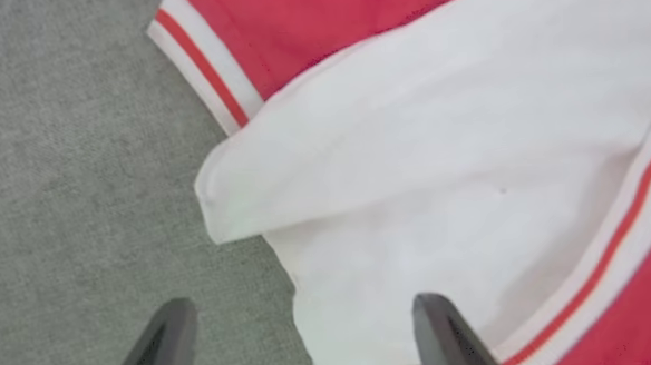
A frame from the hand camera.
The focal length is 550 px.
Estimate the true distance between the spot at pixel 161,351 and the spot at pixel 181,96. I need it in millimeters.
116
Estimate the true distance between the spot at pixel 87,316 and the spot at pixel 514,209. I need it in millimeters.
143
Estimate the true distance between the spot at pixel 214,316 and the spot at pixel 168,333. I need it in millimeters.
85
Give the depth of the spot at pixel 161,351 relative to the camera. I need it in millimeters.
86
Identify whichever of the spot at pixel 168,333 and the spot at pixel 37,209 lies farther from the camera.
spot at pixel 37,209
If I'm looking through this camera, how far away is the spot at pixel 514,209 in millimeters?
178
i need the depth for the spot at pixel 87,316
I need it in millimeters.
172
